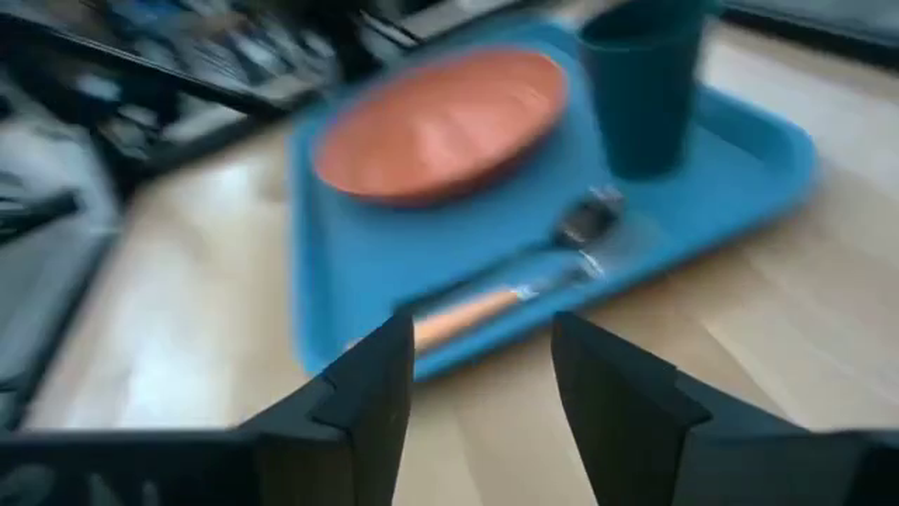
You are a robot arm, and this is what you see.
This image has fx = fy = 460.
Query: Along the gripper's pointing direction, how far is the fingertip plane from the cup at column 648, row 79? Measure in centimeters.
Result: Something like 19.4 centimeters.
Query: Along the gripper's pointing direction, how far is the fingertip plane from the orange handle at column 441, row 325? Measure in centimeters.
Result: Something like 15.5 centimeters.
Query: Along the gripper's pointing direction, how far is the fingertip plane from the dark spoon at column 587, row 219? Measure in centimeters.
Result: Something like 20.1 centimeters.
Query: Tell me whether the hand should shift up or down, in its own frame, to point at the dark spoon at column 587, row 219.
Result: It's down.
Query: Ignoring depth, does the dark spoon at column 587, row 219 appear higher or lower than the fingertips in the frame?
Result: In the frame, the dark spoon at column 587, row 219 appears higher than the fingertips.
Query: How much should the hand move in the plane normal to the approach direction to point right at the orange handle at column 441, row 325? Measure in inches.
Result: Shift 0.6 inches left and 3.4 inches down.
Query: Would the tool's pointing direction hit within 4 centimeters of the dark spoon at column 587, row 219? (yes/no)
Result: no
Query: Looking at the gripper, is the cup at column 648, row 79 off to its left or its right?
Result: The cup at column 648, row 79? right.
